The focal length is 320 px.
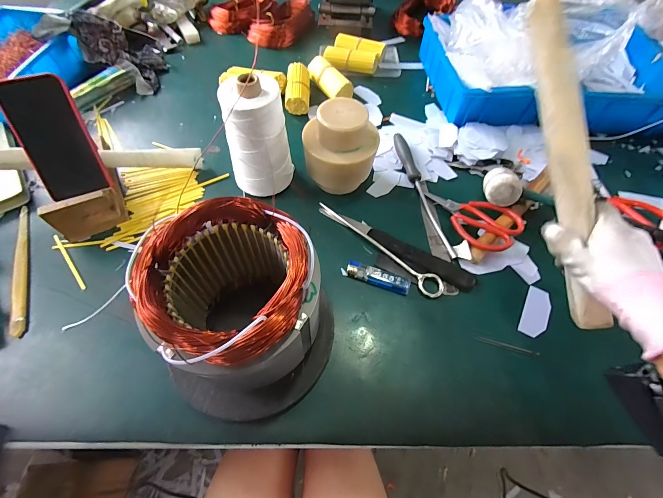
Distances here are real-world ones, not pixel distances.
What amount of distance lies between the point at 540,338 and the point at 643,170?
39.8 centimetres

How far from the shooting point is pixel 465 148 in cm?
54.6

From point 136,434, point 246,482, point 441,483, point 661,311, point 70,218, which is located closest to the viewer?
point 661,311

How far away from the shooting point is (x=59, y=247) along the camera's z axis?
43.4 cm

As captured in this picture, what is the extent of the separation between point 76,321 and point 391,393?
1.300 ft

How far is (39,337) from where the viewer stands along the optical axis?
1.243ft

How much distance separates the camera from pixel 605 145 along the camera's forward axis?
1.910 feet

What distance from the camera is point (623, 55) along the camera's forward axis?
0.609m

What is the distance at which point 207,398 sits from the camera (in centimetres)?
34.8

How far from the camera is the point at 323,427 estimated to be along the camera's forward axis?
1.189 ft

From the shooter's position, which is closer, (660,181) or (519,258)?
(519,258)

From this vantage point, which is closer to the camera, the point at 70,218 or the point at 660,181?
the point at 70,218

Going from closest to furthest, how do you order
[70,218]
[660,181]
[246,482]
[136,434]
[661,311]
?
[661,311]
[136,434]
[70,218]
[246,482]
[660,181]

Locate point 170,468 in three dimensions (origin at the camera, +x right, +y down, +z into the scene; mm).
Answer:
(-449, 609, 896)

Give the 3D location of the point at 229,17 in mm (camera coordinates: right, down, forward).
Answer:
(-251, -571, 758)

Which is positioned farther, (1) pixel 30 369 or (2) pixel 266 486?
(2) pixel 266 486

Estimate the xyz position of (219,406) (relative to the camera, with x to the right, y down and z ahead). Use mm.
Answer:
(-121, 168, 345)

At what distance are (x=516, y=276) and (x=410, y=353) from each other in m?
0.186

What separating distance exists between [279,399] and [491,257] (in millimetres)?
341

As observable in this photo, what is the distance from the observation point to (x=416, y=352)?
0.400 m

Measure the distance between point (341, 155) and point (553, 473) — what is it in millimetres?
1122

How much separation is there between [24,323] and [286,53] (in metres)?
0.756

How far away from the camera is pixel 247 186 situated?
0.485m
